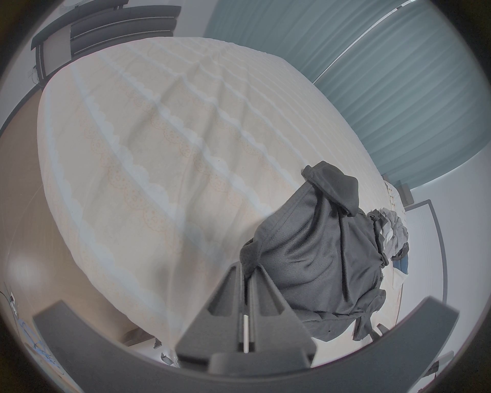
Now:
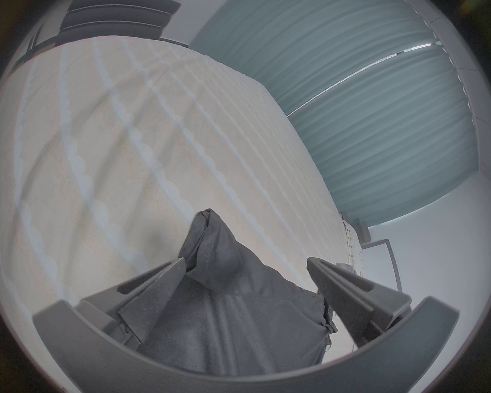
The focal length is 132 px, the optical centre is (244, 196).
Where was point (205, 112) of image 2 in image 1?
[256, 78]
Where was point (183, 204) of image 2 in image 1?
[265, 118]
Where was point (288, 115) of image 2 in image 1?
[312, 83]
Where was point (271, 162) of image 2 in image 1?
[308, 111]
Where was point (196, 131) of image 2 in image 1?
[257, 88]
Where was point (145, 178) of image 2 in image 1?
[242, 103]
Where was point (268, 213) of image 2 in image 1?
[315, 139]
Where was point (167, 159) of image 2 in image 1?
[249, 98]
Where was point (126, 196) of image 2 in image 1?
[236, 109]
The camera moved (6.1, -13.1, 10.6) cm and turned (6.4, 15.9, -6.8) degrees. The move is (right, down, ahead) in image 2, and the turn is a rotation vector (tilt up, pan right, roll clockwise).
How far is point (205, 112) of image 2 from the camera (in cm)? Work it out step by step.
Match in image 1: (256, 78)
Lens distortion: too large to triangulate
Depth by eye ≈ 23.4 cm
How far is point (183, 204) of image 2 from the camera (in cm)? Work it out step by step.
Match in image 1: (265, 118)
Lens distortion: too large to triangulate
Depth by eye ≈ 14.6 cm
